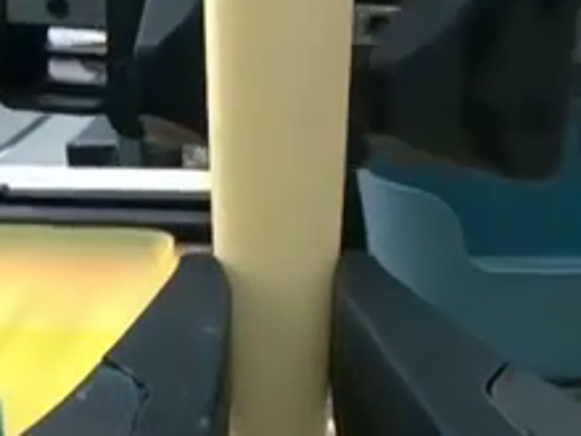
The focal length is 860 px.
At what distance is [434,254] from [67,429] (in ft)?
1.353

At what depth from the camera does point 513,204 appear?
2.071ft

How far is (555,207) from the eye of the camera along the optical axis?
0.631m

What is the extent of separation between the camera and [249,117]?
0.297ft

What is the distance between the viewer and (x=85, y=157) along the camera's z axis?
216.3cm

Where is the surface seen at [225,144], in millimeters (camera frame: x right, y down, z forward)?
(-7, -8, 92)

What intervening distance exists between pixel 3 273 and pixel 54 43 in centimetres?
39.5

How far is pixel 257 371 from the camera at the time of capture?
9.7 centimetres

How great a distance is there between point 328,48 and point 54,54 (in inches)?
6.12

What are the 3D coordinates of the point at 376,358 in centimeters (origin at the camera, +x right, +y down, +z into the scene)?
(0.8, 1.3, 8.2)

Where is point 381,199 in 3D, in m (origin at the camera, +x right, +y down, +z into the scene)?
(0.048, -0.011, 0.475)

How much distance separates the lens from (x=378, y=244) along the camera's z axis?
48.9 cm

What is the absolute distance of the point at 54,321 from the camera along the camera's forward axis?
0.571 meters

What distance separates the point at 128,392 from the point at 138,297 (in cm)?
51.2

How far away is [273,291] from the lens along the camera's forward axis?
0.096m

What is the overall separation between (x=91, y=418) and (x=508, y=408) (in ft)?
0.105

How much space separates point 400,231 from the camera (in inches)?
18.52

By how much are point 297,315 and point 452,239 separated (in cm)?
36.9
